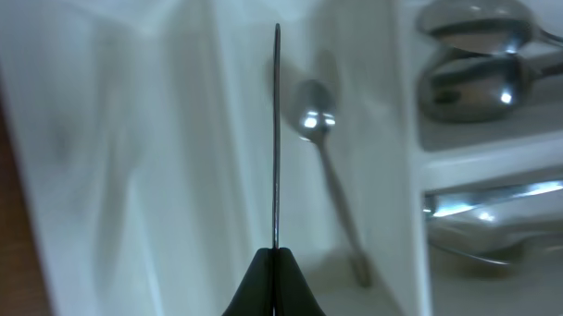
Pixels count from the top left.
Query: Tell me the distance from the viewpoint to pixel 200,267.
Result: 19.3cm
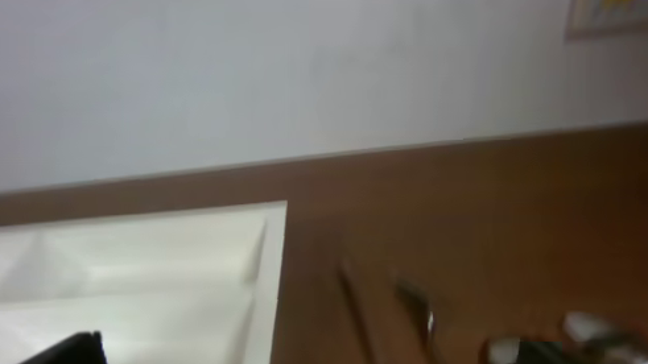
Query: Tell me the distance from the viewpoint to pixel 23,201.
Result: 60.1cm
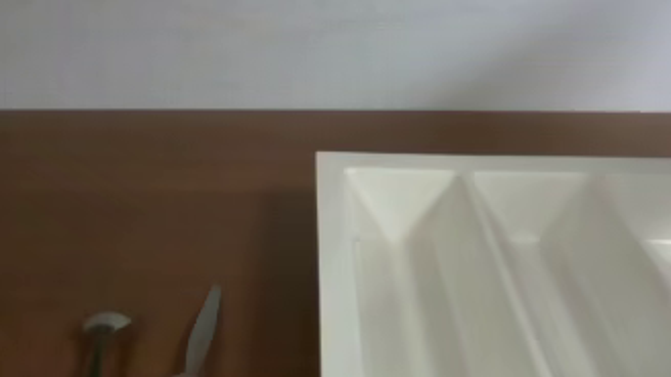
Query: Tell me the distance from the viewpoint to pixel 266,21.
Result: 59.1cm
